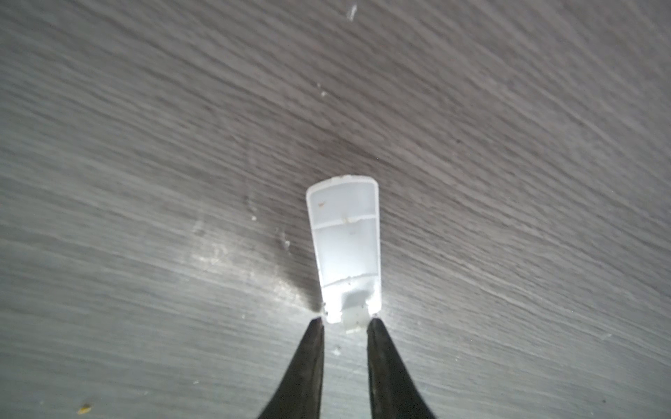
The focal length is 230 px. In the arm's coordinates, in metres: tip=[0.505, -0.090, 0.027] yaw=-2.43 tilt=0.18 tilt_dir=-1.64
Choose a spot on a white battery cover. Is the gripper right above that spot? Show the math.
White battery cover: pixel (347, 246)
Spot straight below the gripper: (340, 328)
Gap right in the picture ≈ 0.002 m
Gap up in the picture ≈ 0.035 m
Picture right, in the arm's axes = (cos(yaw), sin(yaw)) = (cos(-2.43), sin(-2.43)) = (-0.757, -0.653)
Picture up, in the arm's axes = (-sin(yaw), cos(yaw)) = (0.653, -0.757)
Move = gap right * picture right + gap up * picture up = 0.002 * (-0.757, -0.653) + 0.035 * (0.653, -0.757) = (0.021, -0.028) m
Target = tip + move = (0.505, -0.090) + (0.021, -0.028) = (0.526, -0.118) m
Length of the move = sqrt(0.021^2 + (-0.028)^2) = 0.035 m
Lined up (within 0.02 m)? 0.035 >= 0.02, so no
